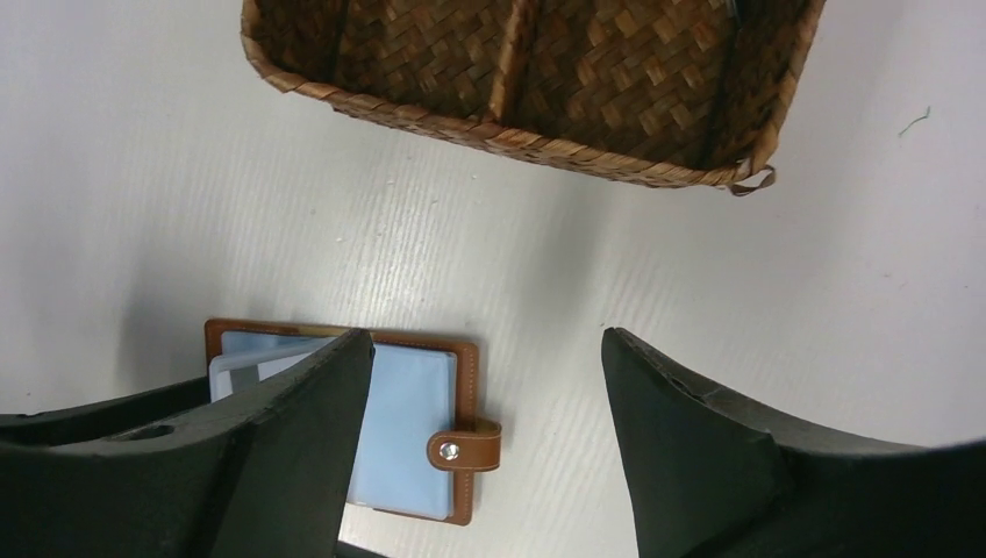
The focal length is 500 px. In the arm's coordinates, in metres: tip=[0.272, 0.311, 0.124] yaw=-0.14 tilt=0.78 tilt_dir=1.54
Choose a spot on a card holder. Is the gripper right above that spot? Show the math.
Card holder: at (407, 419)
Going straight down, the gripper lands at: (511, 287)
Error right in the picture ≈ -0.056 m
Error up in the picture ≈ -0.071 m
Picture right, in the arm's axes = (cos(yaw), sin(yaw)) = (cos(-0.14), sin(-0.14)) = (0.990, -0.140)
Picture up, in the arm's axes = (-sin(yaw), cos(yaw)) = (0.140, 0.990)
Move = error right × picture right + error up × picture up = -0.056 × (0.990, -0.140) + (-0.071) × (0.140, 0.990) = (-0.065, -0.062) m
New position = tip + move = (0.272, 0.311) + (-0.065, -0.062) = (0.207, 0.249) m
Distance to move = √((-0.065)² + (-0.062)²) = 0.090 m
Lined up (within 0.02 m)? 0.090 ≥ 0.02, so no
